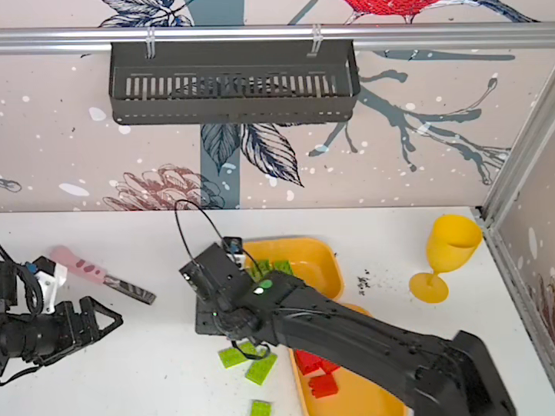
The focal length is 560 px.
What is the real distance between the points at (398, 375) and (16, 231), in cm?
93.2
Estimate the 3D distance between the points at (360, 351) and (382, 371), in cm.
2.8
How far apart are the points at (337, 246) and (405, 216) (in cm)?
19.0
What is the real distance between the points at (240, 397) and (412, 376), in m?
0.48
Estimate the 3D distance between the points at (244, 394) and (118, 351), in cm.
24.0
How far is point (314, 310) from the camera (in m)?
0.62
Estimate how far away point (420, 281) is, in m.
1.12
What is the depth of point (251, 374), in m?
0.98
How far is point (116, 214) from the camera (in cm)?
128.9
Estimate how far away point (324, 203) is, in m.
1.28
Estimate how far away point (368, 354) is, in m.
0.57
